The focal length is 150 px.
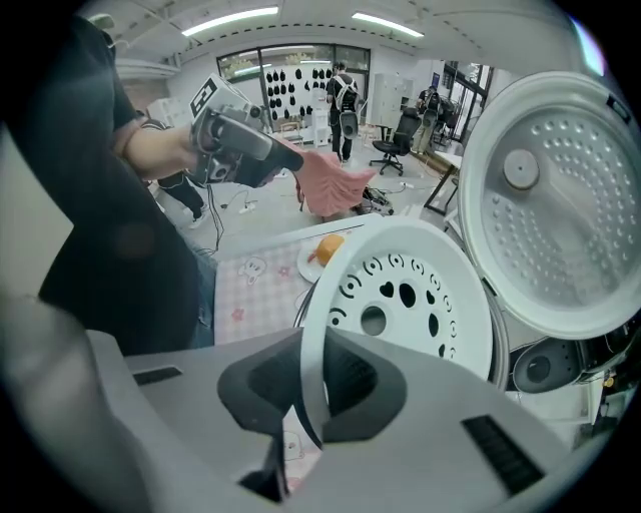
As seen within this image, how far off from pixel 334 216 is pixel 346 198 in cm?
41.8

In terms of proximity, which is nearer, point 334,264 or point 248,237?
point 334,264

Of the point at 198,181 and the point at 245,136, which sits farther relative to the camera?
the point at 198,181

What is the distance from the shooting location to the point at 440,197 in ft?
6.012

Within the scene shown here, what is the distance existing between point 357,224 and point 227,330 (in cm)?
51.0

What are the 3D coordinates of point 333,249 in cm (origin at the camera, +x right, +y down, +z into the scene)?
(3.4, -1.3, 39.9)

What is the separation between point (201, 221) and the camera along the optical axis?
1936 millimetres

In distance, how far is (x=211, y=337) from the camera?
316mm

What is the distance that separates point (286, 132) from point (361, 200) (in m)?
3.528

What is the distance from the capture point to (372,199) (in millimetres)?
1655

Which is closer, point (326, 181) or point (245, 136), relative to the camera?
point (245, 136)

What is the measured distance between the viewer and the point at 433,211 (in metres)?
1.698

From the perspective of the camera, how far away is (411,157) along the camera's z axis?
2.751 m

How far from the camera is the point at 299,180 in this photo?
1.191 meters

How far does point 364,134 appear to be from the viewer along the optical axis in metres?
2.979

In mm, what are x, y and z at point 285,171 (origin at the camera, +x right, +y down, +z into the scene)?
(-633, -1533, 2558)

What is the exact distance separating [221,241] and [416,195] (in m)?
2.720

